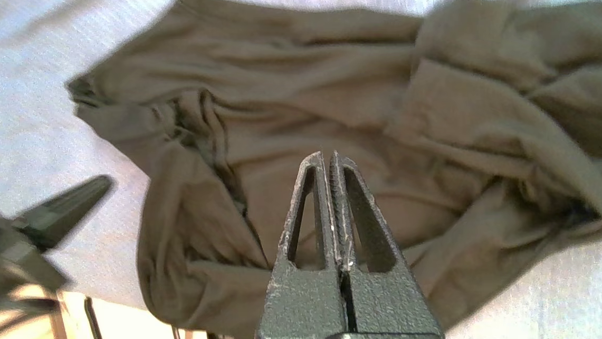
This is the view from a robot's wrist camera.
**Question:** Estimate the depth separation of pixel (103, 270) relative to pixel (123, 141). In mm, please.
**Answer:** 75

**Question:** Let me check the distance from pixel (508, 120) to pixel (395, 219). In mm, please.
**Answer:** 122

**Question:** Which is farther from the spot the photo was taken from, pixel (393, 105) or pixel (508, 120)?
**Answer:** pixel (393, 105)

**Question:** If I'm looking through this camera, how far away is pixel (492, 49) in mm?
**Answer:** 233

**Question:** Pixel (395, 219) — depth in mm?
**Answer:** 304

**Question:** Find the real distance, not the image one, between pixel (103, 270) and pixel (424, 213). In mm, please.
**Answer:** 398

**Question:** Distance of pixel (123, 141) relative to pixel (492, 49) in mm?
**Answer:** 351

